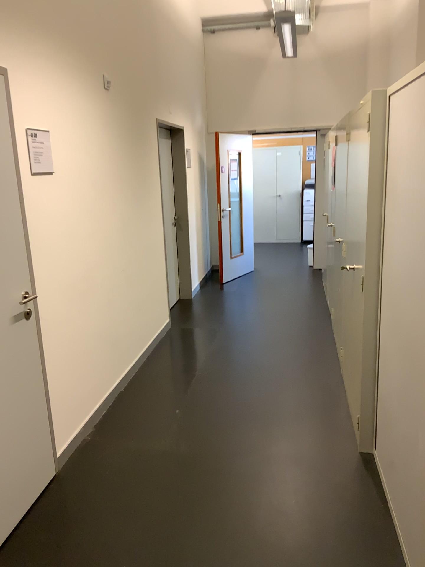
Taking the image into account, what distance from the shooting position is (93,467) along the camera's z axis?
8.44ft

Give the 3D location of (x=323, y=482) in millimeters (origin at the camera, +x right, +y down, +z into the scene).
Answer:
(563, 1036, 2373)

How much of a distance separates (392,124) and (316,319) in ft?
10.2

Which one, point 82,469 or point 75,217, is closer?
point 82,469

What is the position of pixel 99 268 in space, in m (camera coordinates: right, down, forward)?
(-0.75, -0.06, 3.14)

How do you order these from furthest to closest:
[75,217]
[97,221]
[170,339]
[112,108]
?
[170,339] → [112,108] → [97,221] → [75,217]

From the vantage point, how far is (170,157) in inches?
194

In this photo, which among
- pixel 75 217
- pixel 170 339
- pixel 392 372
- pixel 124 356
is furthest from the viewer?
pixel 170 339

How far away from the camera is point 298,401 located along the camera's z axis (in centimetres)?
320

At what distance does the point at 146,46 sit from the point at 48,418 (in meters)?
3.21

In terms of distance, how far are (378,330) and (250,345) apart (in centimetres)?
210

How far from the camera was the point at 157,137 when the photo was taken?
443 cm

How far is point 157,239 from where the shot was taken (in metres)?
4.41

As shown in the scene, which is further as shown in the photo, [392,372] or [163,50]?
[163,50]

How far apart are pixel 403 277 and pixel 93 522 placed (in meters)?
1.79

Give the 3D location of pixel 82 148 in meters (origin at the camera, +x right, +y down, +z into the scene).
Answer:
(-0.79, -0.78, 2.85)

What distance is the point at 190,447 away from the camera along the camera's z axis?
271 centimetres

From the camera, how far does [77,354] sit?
280 centimetres

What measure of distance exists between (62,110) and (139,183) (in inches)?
54.5

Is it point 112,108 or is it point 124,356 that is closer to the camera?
point 112,108

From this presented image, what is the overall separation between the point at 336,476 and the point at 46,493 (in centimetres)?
148

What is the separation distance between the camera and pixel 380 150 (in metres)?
2.13

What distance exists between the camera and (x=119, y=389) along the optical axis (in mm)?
3467
